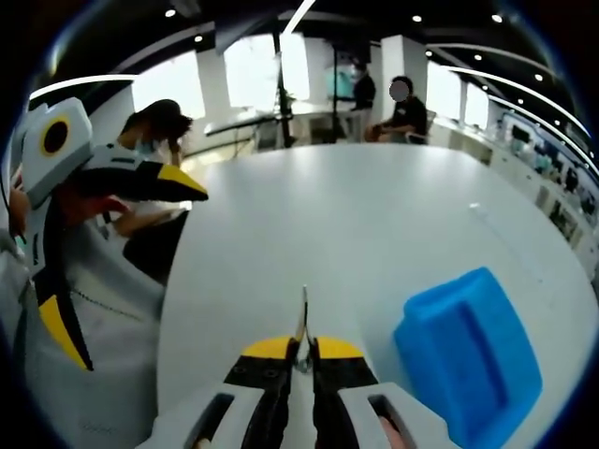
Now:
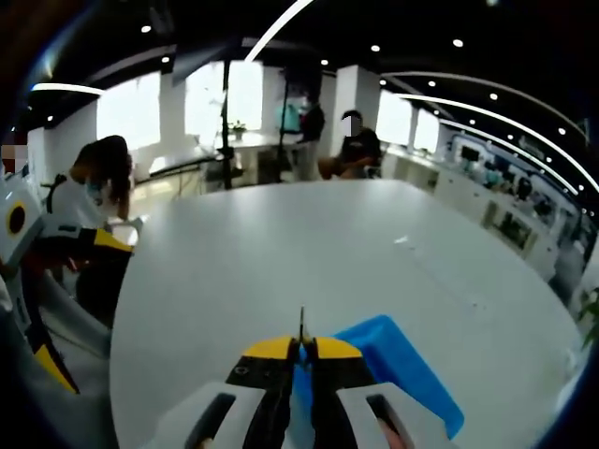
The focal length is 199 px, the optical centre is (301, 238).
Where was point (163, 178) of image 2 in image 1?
[213, 148]
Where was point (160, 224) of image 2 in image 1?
[217, 182]
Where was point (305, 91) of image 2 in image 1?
[355, 58]
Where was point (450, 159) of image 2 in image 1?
[501, 138]
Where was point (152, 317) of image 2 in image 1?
[216, 272]
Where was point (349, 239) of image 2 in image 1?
[427, 199]
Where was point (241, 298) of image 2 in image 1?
[326, 249]
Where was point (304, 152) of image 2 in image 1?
[358, 120]
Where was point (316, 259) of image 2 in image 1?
[400, 214]
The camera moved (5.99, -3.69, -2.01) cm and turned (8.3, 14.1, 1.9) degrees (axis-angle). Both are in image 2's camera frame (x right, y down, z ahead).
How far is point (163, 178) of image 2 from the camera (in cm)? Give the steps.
Same point in image 1: (213, 148)
Lens distortion: too large to triangulate
Estimated depth ≈ 311.4 cm
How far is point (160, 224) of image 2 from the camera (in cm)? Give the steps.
Same point in image 1: (217, 182)
Lens distortion: too large to triangulate
Estimated depth ≈ 43.0 cm
